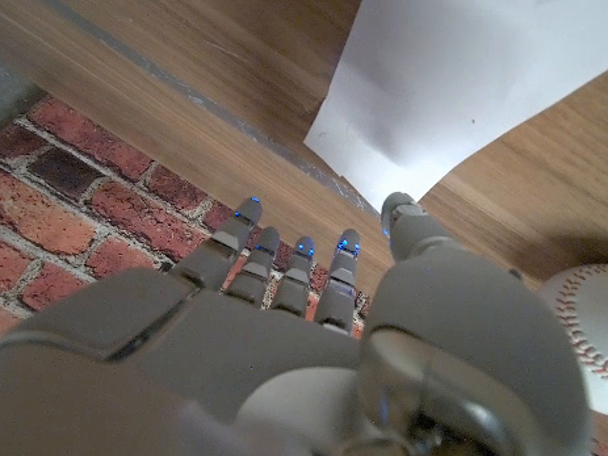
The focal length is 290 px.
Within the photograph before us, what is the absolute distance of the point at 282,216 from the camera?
377 mm

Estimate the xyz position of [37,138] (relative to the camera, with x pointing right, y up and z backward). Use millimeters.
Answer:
(-395, 122, -467)

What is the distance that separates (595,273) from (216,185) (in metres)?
0.398

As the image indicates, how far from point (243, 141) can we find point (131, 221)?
0.942ft

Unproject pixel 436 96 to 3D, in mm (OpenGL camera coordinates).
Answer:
(59, 54, -128)

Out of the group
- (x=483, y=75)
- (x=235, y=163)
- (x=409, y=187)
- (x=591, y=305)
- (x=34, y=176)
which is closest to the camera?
(x=483, y=75)

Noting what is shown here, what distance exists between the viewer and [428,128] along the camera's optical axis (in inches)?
5.64

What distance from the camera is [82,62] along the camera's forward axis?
1.022ft

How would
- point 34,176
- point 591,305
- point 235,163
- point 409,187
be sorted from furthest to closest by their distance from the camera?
1. point 34,176
2. point 235,163
3. point 409,187
4. point 591,305

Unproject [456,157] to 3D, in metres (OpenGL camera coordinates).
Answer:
(0.080, 0.034, -0.149)

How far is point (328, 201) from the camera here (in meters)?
0.272

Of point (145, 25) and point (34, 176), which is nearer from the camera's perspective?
point (145, 25)

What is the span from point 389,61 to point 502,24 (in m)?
0.043

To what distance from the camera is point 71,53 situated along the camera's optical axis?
0.305 meters

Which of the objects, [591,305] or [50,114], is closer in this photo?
[591,305]

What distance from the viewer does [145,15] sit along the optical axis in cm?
19.5

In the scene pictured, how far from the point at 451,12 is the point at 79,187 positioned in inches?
20.45

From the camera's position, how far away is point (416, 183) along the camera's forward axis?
0.181m

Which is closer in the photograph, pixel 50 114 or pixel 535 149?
pixel 535 149

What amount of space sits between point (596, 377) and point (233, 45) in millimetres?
244

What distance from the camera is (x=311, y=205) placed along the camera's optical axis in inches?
11.79

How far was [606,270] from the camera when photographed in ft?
0.461

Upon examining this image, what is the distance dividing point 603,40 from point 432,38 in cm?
5.1
